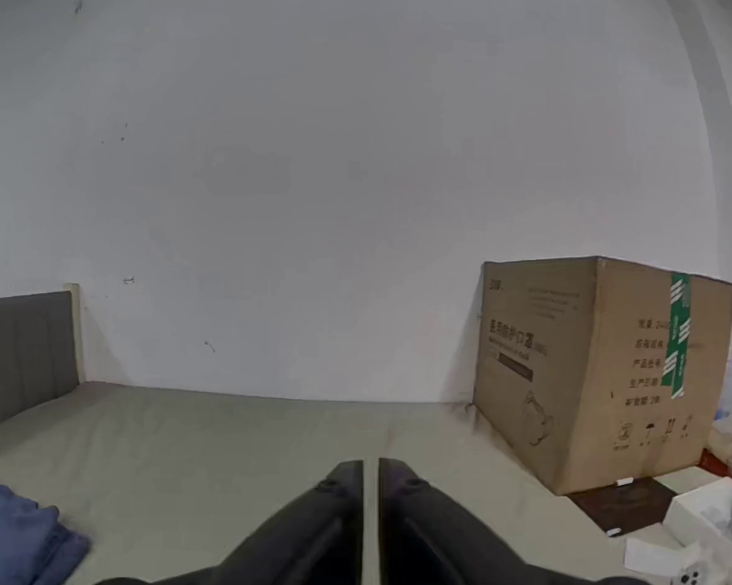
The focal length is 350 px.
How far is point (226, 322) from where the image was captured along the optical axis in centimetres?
112.4

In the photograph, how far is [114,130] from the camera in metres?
1.06

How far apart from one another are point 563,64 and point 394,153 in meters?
0.87

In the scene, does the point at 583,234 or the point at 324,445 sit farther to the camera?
the point at 583,234

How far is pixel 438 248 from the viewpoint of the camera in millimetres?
1153

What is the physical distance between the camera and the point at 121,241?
42.71 inches

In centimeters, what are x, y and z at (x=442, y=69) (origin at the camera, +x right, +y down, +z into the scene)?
(27.7, -82.4, 111.6)

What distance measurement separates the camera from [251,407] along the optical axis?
1.02 m

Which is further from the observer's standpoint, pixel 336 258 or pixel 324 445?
pixel 336 258

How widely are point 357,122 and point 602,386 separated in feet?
3.46

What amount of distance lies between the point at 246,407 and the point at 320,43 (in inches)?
51.11

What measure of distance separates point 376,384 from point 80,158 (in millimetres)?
1475

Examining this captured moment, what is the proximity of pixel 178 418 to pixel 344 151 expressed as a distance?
97.9 cm

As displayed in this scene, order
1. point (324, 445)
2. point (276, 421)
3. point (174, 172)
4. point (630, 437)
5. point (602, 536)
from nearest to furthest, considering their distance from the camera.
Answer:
point (602, 536)
point (630, 437)
point (324, 445)
point (276, 421)
point (174, 172)

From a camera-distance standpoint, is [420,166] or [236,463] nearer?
[236,463]

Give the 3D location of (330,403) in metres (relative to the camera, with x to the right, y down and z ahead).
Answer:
(-0.118, 0.364, 1.116)

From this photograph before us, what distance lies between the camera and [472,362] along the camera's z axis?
1180mm

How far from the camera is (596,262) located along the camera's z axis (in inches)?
22.26

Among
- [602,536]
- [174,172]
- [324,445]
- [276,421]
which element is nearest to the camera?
[602,536]

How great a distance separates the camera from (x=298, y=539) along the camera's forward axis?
2.52 inches

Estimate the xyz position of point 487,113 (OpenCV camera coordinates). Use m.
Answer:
(0.437, -0.657, 1.132)

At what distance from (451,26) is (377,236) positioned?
0.91 metres

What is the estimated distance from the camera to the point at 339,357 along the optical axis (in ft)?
3.78
